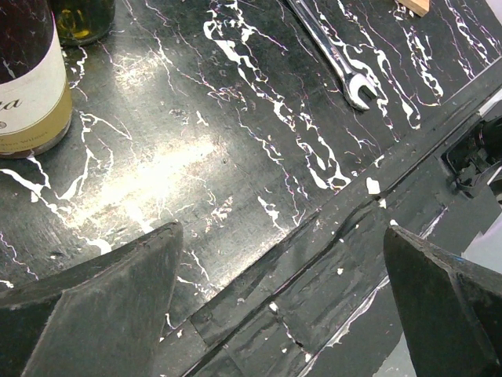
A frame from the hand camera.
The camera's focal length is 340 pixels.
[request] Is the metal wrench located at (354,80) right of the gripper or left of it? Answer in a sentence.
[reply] In the photo, the metal wrench located at (354,80) is found to the right of the gripper.
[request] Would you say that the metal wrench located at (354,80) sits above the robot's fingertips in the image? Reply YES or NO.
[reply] YES.
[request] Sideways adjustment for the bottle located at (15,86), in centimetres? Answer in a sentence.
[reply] The off-center distance of the bottle located at (15,86) from the gripper centerline is 13.1 cm to the left.
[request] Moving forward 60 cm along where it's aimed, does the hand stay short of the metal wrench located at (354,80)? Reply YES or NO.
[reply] NO.
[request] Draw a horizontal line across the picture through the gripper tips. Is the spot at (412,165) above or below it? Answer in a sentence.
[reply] In the picture, the spot at (412,165) is above the gripper tips.
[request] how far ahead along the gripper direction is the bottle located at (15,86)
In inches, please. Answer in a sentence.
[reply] The forward distance from the fingertips along the gripper's pointing direction to the bottle located at (15,86) is 2.5 in.
